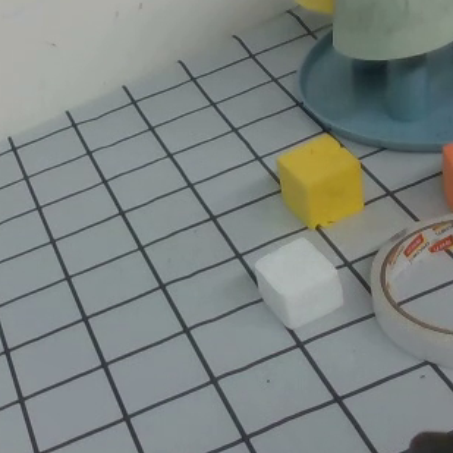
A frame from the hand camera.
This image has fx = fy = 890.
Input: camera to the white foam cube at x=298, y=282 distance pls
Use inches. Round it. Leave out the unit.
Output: 18
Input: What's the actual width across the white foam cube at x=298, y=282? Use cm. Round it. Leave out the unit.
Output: 4
